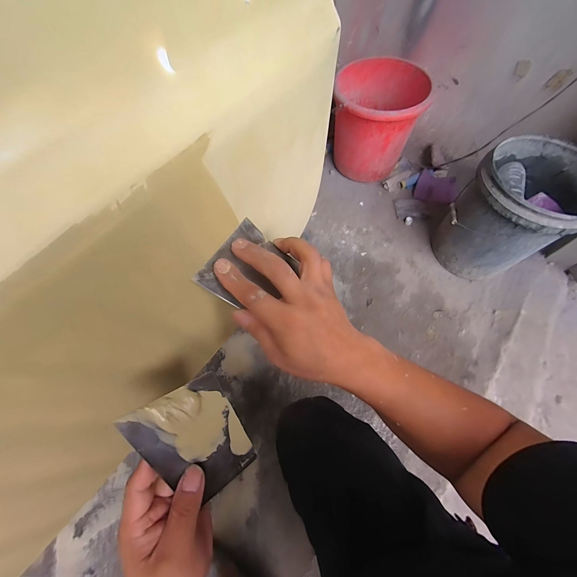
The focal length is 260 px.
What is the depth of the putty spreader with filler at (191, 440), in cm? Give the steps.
Edge pixels: (158, 398), (215, 496)
Real span: about 9.9 cm
Span in the image = sqrt((215 - 158)^2 + (496 - 398)^2) = 113 px
Distance = focal length * real span / span in the image = 260 * 9.9 / 113 = 22.8 cm
